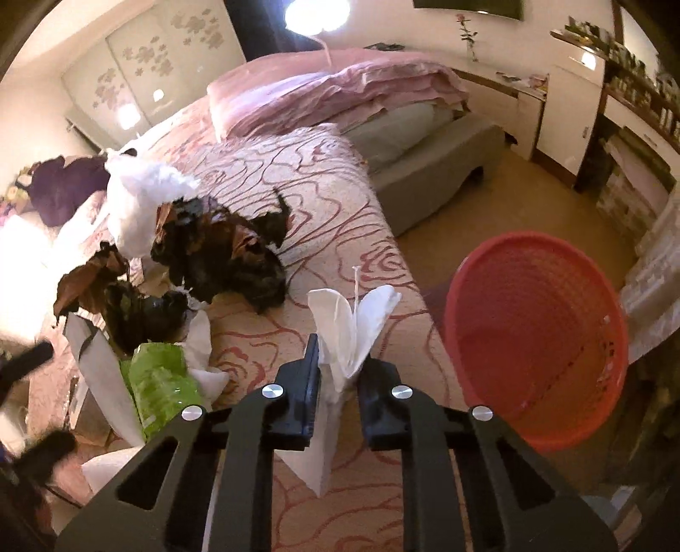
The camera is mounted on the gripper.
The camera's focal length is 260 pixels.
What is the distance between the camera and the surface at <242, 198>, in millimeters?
about 249 mm

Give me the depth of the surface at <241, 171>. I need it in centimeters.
about 28.5 cm

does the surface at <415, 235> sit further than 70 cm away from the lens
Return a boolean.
true

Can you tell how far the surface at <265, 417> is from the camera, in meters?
about 0.064 m

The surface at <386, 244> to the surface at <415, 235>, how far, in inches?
about 31.9 in

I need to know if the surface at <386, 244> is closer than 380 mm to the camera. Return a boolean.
true

